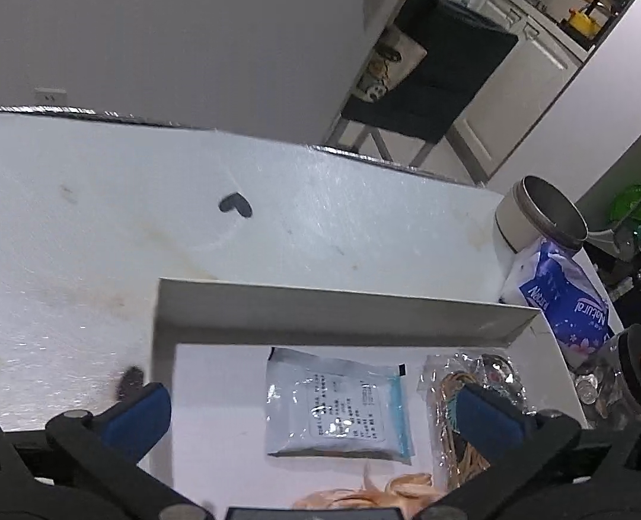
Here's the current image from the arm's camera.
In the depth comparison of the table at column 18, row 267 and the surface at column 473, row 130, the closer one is the table at column 18, row 267.
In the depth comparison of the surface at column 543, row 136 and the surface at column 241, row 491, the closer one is the surface at column 241, row 491.
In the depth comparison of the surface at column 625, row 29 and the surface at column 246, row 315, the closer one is the surface at column 246, row 315.
